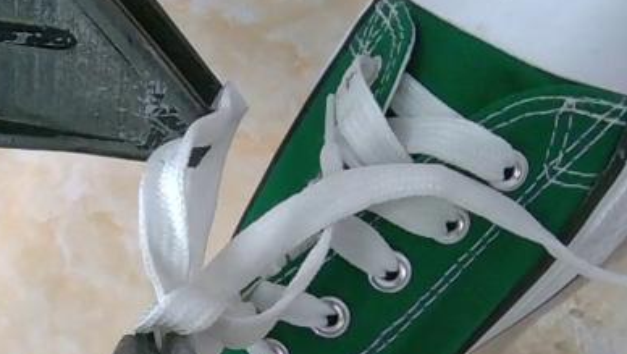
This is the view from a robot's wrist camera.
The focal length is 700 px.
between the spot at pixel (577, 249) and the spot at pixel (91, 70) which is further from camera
The spot at pixel (577, 249).
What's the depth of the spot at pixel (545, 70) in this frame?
17.2 cm.
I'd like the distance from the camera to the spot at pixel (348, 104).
18.2 cm.
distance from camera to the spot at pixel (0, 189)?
31.6 cm.
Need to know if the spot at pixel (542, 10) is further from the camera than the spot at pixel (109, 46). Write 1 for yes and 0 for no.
1
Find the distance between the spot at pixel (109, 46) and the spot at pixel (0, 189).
20.9 cm.
